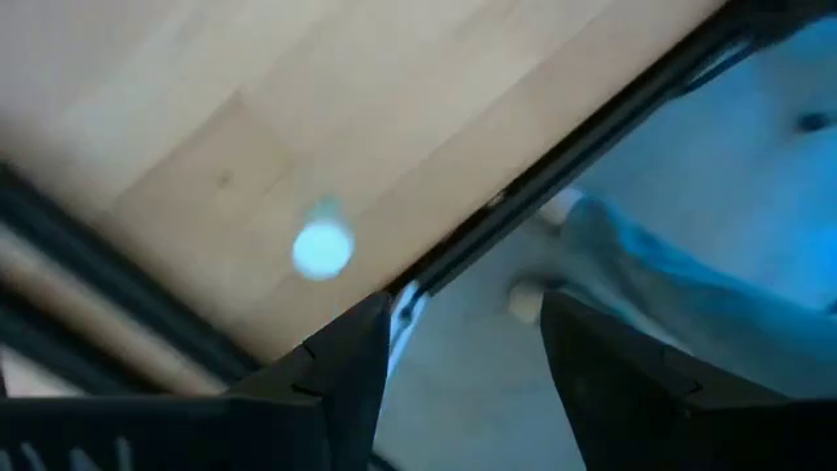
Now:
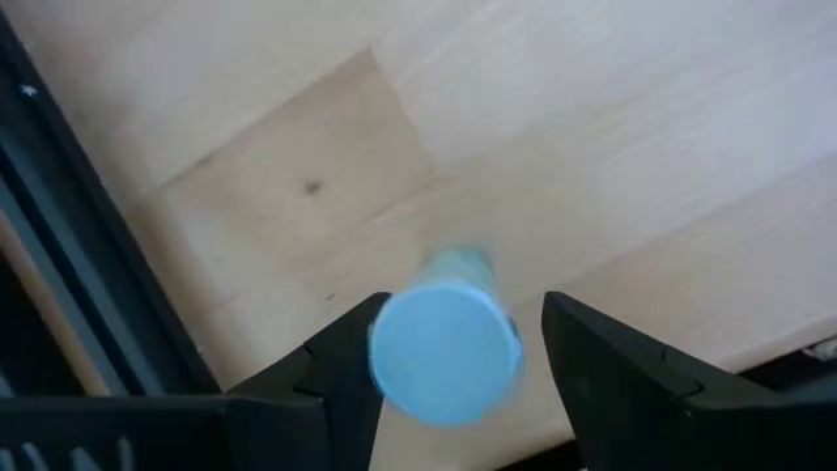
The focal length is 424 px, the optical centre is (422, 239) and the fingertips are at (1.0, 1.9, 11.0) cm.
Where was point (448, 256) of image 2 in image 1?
[316, 206]
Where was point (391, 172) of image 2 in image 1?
[269, 162]
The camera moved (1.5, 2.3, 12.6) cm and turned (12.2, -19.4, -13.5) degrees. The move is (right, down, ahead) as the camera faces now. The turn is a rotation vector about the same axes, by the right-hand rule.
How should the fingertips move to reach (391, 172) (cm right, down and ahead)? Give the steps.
Match in image 1: (269, 162)
Lens distortion: small
Without the rotation = (269, 162) rotated by (-12.2, 19.4, 13.5) degrees = (429, 240)
Parallax in y = 240 - 172 = 68 px
Pixels from centre = 240 - 239 = 1 px
Depth = (focal length * move down - pixels from centre * move ahead) / parallax = (424 * 2.3 - 1 * 12.6) / 68 = (975.2 - 12.6) / 68 = 962.6 / 68 = 14.2 cm
Right of the camera = (x - centre x) * depth / focal length = (391 - 422) * 14.2 / 424 = -1.0 cm
Down from the camera = (y - centre y) * depth / focal length = (172 - 239) * 14.2 / 424 = -2.2 cm
From the fingertips = (right, down, depth) - fingertips = (-1.0, -2.2, 14.2) - (1.0, 1.9, 11.0) = (-2.0, -4.1, 3.2) cm
Between the fingers? no
